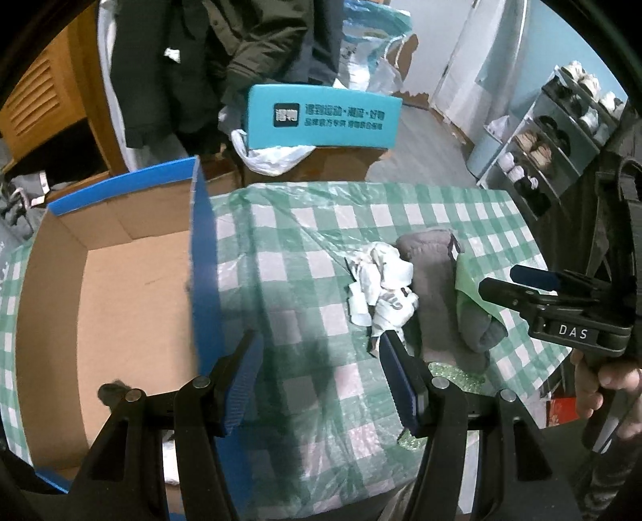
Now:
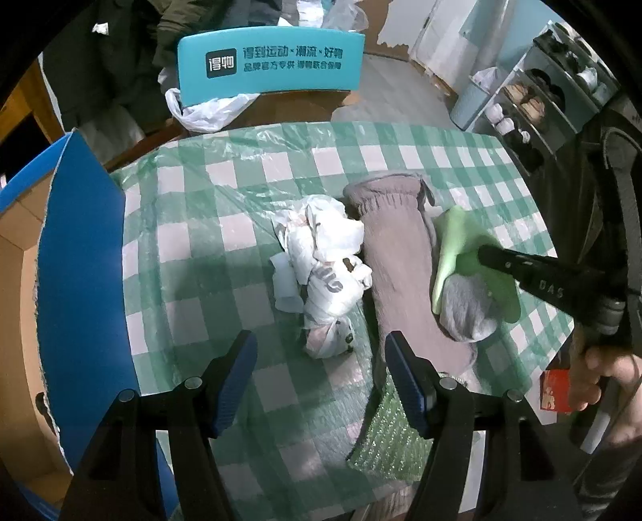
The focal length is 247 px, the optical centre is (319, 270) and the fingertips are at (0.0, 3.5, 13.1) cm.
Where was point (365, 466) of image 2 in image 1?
[411, 444]
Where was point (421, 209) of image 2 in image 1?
[450, 255]
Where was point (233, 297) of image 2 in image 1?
[320, 312]
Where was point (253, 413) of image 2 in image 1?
[331, 399]
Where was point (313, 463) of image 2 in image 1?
[372, 442]
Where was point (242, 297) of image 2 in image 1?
[326, 313]
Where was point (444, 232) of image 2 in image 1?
[457, 270]
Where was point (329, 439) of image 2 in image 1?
[385, 423]
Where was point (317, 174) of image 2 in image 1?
[374, 225]
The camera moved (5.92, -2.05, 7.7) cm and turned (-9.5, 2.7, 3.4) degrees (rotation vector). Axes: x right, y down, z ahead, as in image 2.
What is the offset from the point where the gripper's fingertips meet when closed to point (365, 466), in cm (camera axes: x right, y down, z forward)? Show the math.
Same point in image 1: (411, 444)
Lens distortion: large, but it mostly cancels out here
Corrected for the turn = (411, 444) rotated by (9.5, -2.7, -3.4) degrees = (398, 382)
Disparity in y = 382 − 466 = -84 px
Pixels from centre = 382 − 270 = 112 px
Depth = (focal length × move down − pixels from centre × move ahead) ÷ disparity = (247 × (-2.05) − 112 × 7.7) ÷ (-84) = (-506.35 − 862.4) ÷ (-84) = -1368.75 ÷ (-84) = 16.3 cm
Right of the camera ≈ 4.0 cm
Down from the camera ≈ 17.3 cm
Offset = (right, down, depth) − fingertips = (4.0, 17.3, 16.3) − (0.0, 3.5, 13.1) = (4.0, 13.8, 3.2) cm
Would closing now pinch that exact spot? no
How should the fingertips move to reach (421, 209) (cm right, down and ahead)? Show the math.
Same point in image 1: (450, 255)
Lens distortion: too large to triangulate
Depth by eye ≈ 21.0 cm
Right of the camera ≈ 9.5 cm
Down from the camera ≈ -5.6 cm
Offset = (right, down, depth) − fingertips = (9.5, -5.6, 21.0) − (0.0, 3.5, 13.1) = (9.5, -9.1, 7.9) cm
Would closing now pinch that exact spot? no
